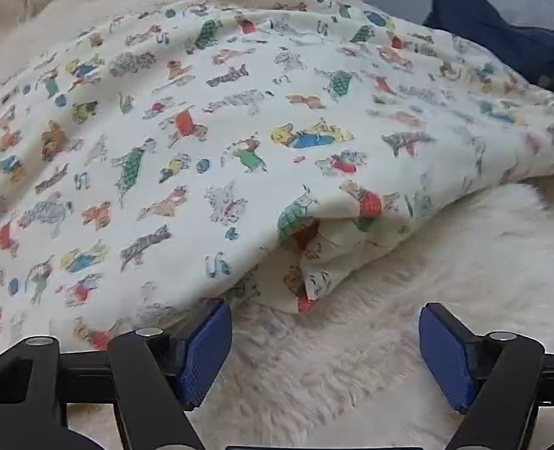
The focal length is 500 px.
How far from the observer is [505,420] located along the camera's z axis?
0.067m

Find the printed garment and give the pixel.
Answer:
(181,146)

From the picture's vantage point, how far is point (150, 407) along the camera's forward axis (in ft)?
0.253

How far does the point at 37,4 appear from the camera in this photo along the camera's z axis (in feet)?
1.632

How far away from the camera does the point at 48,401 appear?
73 mm

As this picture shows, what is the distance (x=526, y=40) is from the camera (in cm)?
124.1

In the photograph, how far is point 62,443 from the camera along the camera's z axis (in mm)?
63

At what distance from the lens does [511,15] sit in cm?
161.3
